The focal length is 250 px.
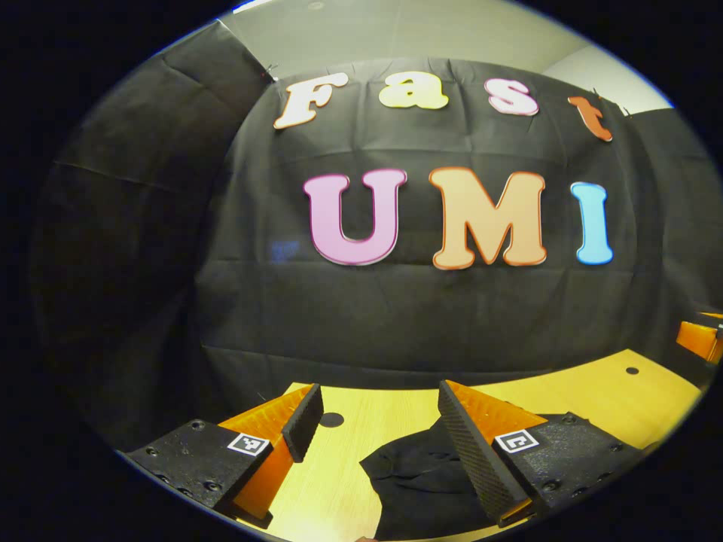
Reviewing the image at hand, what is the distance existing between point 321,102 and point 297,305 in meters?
0.798

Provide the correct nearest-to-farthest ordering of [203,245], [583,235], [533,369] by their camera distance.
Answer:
1. [583,235]
2. [533,369]
3. [203,245]

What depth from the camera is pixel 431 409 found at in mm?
390

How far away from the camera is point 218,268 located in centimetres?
70.5

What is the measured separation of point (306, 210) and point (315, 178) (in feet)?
0.381

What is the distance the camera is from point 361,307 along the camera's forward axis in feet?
2.076

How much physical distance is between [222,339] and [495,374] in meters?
0.909

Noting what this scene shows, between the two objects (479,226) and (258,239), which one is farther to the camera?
(258,239)

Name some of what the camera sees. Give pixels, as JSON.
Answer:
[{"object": "yellow wooden table", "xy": [350, 460]}, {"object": "black garment", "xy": [418, 481]}]

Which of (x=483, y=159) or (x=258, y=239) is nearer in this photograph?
(x=483, y=159)

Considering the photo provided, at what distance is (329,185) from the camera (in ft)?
2.118

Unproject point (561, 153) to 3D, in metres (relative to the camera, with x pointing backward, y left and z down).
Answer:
(-0.437, -0.590, -0.411)

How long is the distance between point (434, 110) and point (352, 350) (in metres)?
0.861

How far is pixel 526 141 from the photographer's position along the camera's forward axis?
473 mm

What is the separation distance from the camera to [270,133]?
686 millimetres

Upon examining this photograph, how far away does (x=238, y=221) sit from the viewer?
0.692m

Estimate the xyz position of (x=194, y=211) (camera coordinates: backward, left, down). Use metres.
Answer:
(-0.600, 0.535, -0.215)

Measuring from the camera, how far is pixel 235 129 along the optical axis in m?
0.644
